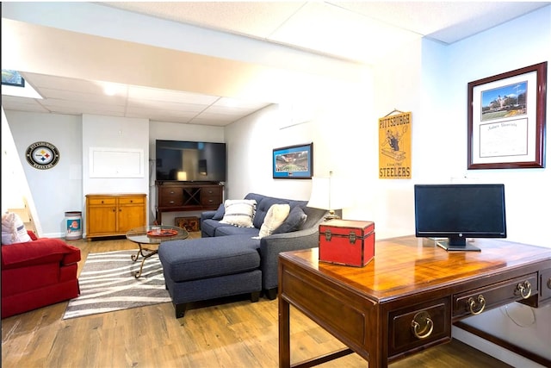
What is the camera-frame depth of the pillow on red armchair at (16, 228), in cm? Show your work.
Opposite edges: (9, 212), (9, 244)
Physical size parallel to the image plane: about 28.8 cm
Apparent size = 244 - 212 = 32 px
Focal length: about 330 px
Depth = focal length * physical size / apparent size = 330 * 28.8 / 32 = 297.0 cm
